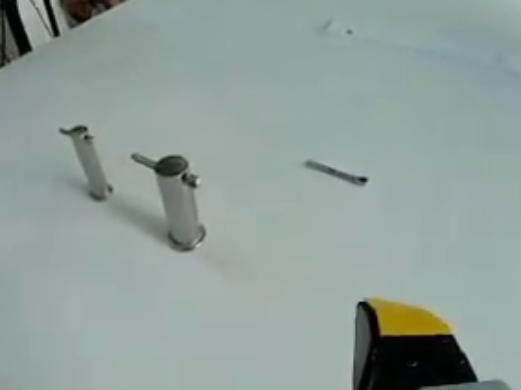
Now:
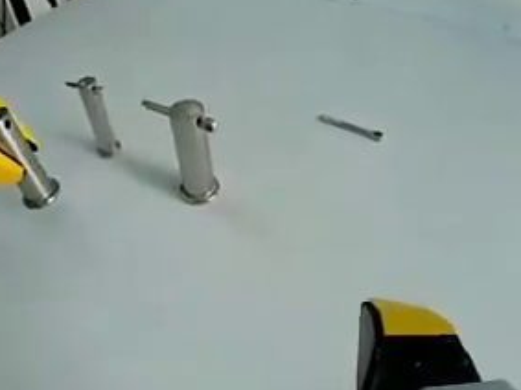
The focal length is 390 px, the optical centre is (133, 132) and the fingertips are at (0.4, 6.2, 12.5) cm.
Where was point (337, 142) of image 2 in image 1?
[323, 188]
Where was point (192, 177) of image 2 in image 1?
[179, 226]
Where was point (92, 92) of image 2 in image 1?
[85, 141]
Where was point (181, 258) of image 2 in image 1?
[167, 303]
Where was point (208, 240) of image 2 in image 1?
[196, 287]
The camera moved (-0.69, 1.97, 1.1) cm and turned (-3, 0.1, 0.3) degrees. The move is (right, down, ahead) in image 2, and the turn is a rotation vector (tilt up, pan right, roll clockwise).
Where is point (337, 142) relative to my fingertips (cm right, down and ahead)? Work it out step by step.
In image 1: (323, 188)
Lens distortion: too large to triangulate
Depth by eye ≈ 24.9 cm
Right of the camera ≈ 14.4 cm
Down from the camera ≈ 0.7 cm
Offset = (right, down, depth) − fingertips = (14.4, 0.7, 24.9) − (0.4, 6.2, 12.5) = (14.0, -5.5, 12.4) cm
Between the fingers? no
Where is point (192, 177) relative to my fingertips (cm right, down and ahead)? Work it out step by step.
In image 1: (179, 226)
Lens distortion: too large to triangulate
Depth by eye ≈ 22.9 cm
Right of the camera = (x − centre x) × depth / focal length = (192 − 133) × 22.9 / 390 = 3.5 cm
Down from the camera = (y − centre y) × depth / focal length = (177 − 132) × 22.9 / 390 = 2.6 cm
Offset = (right, down, depth) − fingertips = (3.5, 2.6, 22.9) − (0.4, 6.2, 12.5) = (3.1, -3.6, 10.4) cm
Between the fingers? no
